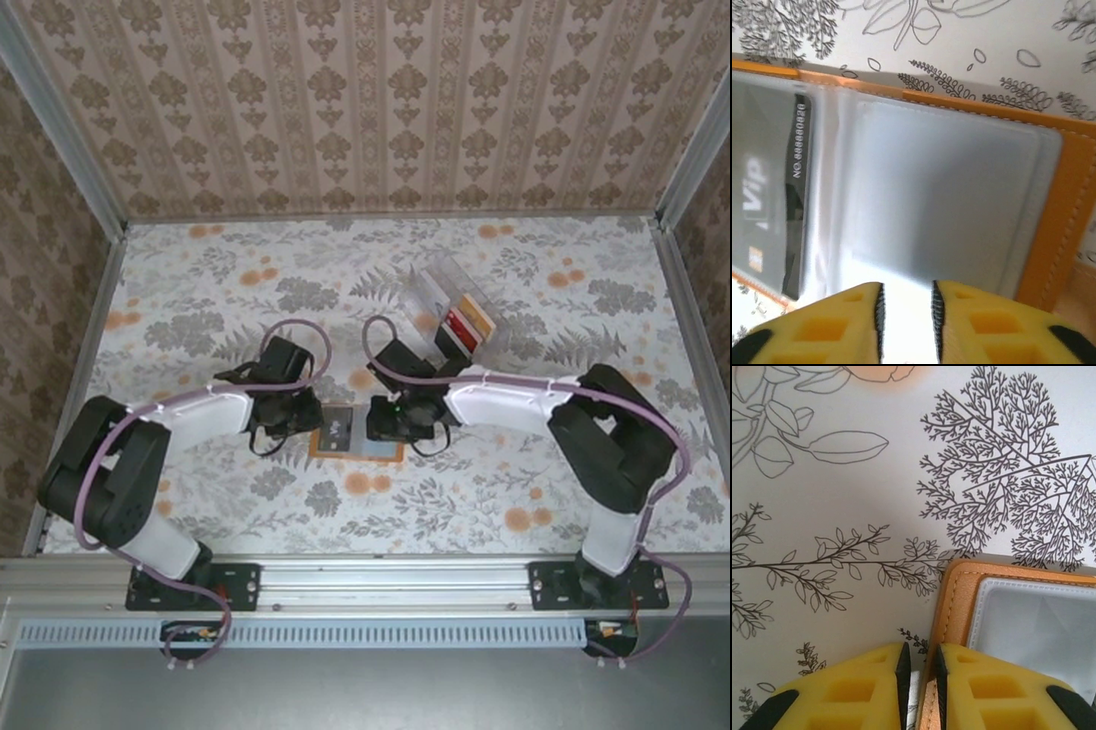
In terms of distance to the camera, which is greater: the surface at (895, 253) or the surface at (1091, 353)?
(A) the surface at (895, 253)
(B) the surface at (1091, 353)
(A) the surface at (895, 253)
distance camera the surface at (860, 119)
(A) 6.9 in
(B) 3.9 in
(B) 3.9 in
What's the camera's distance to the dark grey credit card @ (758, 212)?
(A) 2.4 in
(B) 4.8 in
(B) 4.8 in
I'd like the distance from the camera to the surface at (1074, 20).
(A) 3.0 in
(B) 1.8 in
(A) 3.0 in
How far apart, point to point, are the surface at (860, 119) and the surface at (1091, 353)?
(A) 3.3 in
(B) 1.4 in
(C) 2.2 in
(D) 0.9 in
(A) 3.3 in
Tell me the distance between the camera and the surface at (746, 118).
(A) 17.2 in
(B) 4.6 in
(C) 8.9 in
(B) 4.6 in
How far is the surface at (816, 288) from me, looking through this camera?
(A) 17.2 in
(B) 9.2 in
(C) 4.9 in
(C) 4.9 in
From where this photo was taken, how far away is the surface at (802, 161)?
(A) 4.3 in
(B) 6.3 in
(A) 4.3 in
